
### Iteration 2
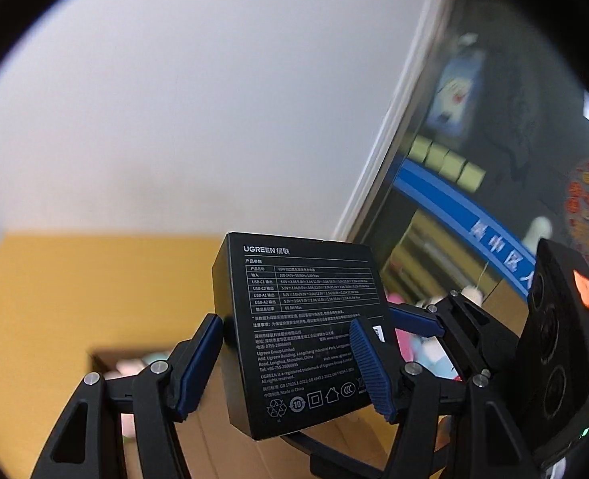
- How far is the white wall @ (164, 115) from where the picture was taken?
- 0.514 metres
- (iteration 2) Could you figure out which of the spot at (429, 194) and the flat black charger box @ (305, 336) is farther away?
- The spot at (429, 194)

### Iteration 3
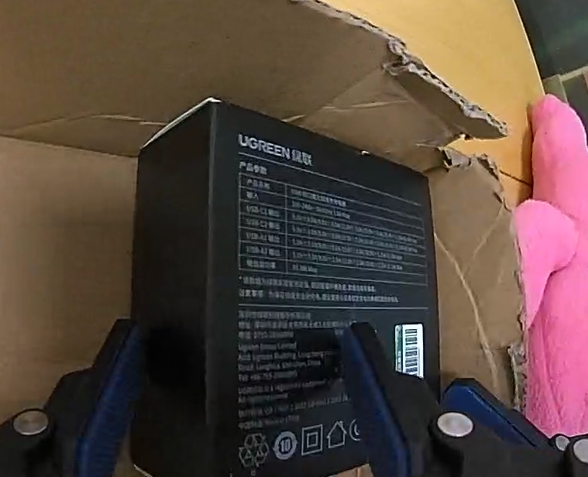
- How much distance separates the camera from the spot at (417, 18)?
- 0.336 metres
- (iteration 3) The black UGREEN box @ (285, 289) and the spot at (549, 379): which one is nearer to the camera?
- The black UGREEN box @ (285, 289)
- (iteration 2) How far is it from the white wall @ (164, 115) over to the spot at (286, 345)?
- 0.640 metres
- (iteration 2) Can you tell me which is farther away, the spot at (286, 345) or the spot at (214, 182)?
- The spot at (214, 182)
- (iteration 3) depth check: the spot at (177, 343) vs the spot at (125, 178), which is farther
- The spot at (125, 178)
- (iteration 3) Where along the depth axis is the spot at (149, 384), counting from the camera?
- 0.122 metres
